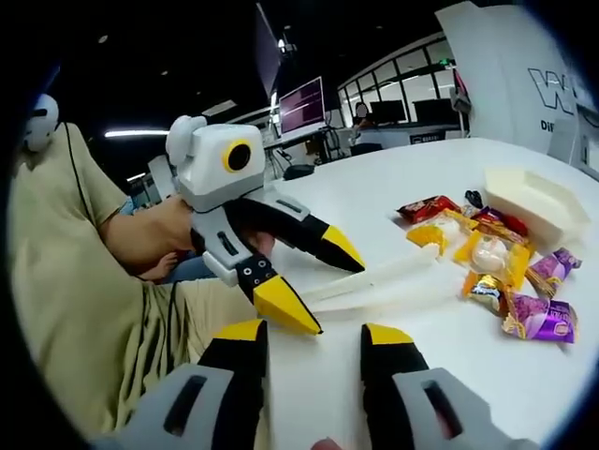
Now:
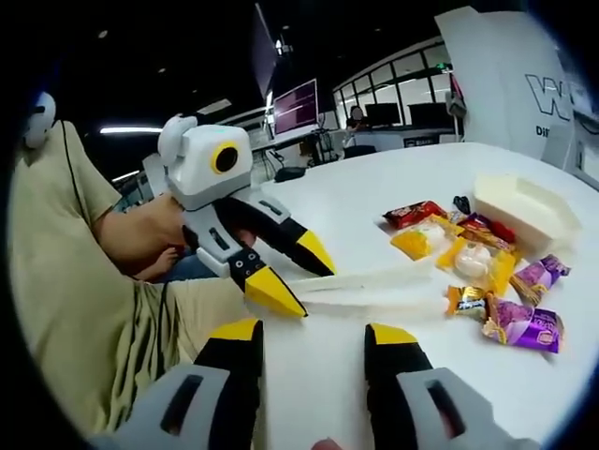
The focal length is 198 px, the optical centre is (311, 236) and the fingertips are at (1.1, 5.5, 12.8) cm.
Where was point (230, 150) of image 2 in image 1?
[243, 147]
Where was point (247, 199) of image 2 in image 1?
[262, 198]
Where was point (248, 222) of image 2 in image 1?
[265, 222]
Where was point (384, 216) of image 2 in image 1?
[398, 211]
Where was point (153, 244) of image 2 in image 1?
[162, 248]
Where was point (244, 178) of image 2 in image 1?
[258, 177]
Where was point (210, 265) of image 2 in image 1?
[216, 271]
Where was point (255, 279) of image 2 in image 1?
[265, 290]
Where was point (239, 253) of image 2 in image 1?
[248, 260]
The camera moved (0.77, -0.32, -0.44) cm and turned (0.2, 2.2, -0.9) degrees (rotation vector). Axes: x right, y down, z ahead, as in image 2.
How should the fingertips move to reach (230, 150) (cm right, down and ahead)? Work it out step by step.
Same point in image 1: (243, 147)
Lens distortion: too large to triangulate
Estimated depth ≈ 14.1 cm
Right of the camera ≈ -6.6 cm
Down from the camera ≈ -7.0 cm
Offset = (right, down, depth) − fingertips = (-6.6, -7.0, 14.1) − (1.1, 5.5, 12.8) = (-7.7, -12.5, 1.3) cm
Is that point where the fingertips would close? no
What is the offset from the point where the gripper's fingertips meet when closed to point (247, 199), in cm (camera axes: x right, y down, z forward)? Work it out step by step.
Same point in image 1: (262, 198)
Lens distortion: small
Without the rotation = (262, 198) rotated by (-0.2, -2.2, 0.9) degrees = (254, 197)
Shift in x = 254 − 247 = 7 px, too small to triangulate
Estimated depth ≈ 18.6 cm
Right of the camera ≈ -6.3 cm
Down from the camera ≈ -3.7 cm
Offset = (right, down, depth) − fingertips = (-6.3, -3.7, 18.6) − (1.1, 5.5, 12.8) = (-7.4, -9.2, 5.8) cm
Is that point where the fingertips would close? no
